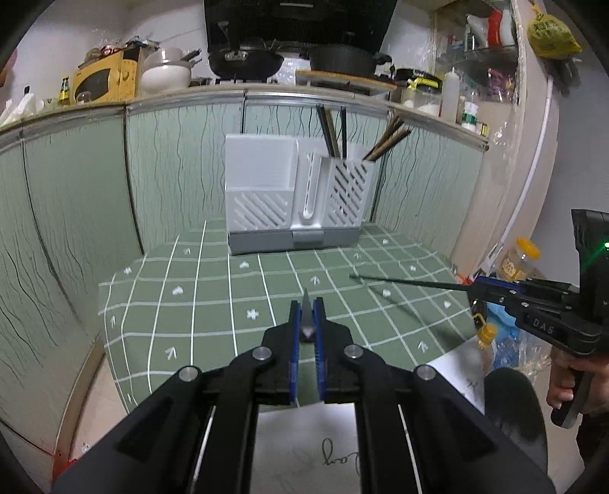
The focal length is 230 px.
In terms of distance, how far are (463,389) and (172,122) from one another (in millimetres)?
921

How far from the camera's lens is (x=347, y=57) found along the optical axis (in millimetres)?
665

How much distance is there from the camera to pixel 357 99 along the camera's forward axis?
1.915 feet

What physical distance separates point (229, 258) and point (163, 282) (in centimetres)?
11.3

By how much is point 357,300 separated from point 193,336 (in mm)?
214

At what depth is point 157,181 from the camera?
677mm

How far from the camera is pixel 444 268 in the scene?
0.40 m

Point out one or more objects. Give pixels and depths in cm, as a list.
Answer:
- pale grey utensil holder (293, 198): 35.2 cm
- green tablecloth (213, 304): 27.4 cm

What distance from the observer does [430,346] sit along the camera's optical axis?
25.0 cm

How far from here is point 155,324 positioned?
22.7 centimetres

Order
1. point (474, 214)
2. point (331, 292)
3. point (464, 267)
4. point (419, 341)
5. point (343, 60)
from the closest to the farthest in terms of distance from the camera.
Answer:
point (419, 341) → point (331, 292) → point (343, 60) → point (474, 214) → point (464, 267)

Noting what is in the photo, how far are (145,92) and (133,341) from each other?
2.580ft

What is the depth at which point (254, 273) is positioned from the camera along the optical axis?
33.4 cm

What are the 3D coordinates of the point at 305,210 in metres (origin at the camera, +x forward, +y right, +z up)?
(0.376, 0.002, 0.067)

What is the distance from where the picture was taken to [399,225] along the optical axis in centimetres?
80.2

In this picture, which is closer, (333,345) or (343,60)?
(333,345)

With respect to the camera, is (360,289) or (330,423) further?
(360,289)

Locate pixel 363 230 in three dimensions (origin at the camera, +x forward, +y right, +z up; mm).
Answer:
(512, 132, 48)
